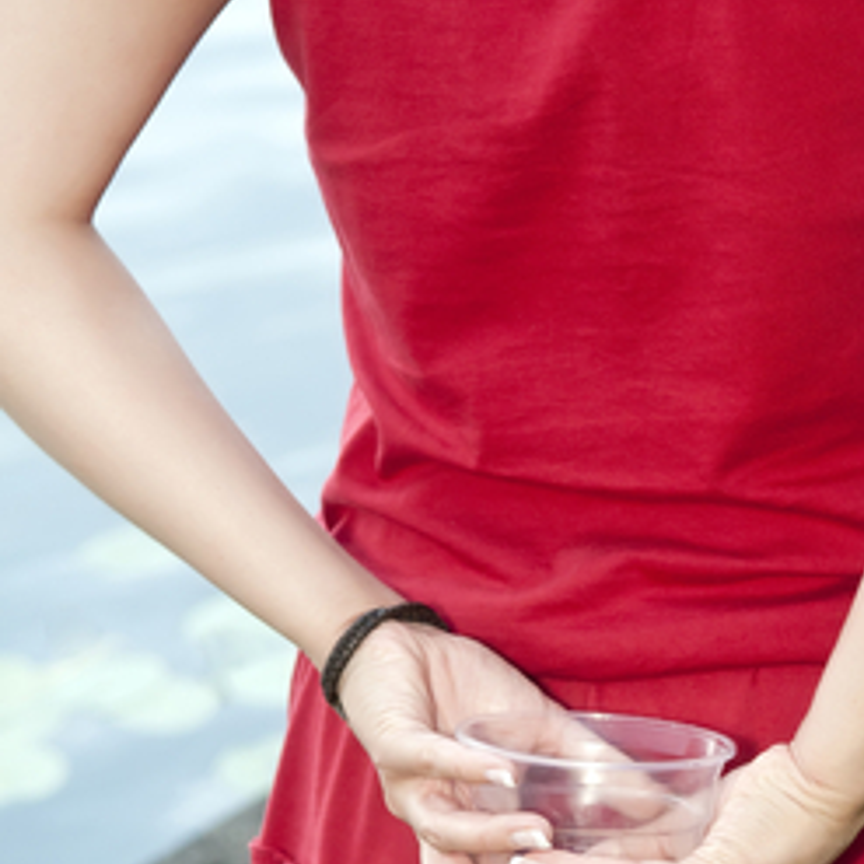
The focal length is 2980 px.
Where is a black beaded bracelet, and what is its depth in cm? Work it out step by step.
Pixel: (365, 631)
Opposite edges: (320, 683), (421, 603)
Size in the image = sqrt((421 - 320)^2 + (683 - 603)^2) = 129 px
Physical size: about 4.5 cm
Distance = focal length * physical size / size in the image = 2980 * 4.5 / 129 = 104.0 cm
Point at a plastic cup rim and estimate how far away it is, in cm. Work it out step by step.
Pixel: (596, 760)
Opposite edges: (456, 736), (736, 750)
Size in the image = sqrt((736 - 456)^2 + (750 - 736)^2) = 280 px
Physical size: about 9.0 cm
Distance = focal length * physical size / size in the image = 2980 * 9.0 / 280 = 95.8 cm
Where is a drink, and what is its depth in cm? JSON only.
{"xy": [589, 820], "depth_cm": 97.5}
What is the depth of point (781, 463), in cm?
98.0
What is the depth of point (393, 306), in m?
1.01
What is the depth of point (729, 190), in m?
0.94
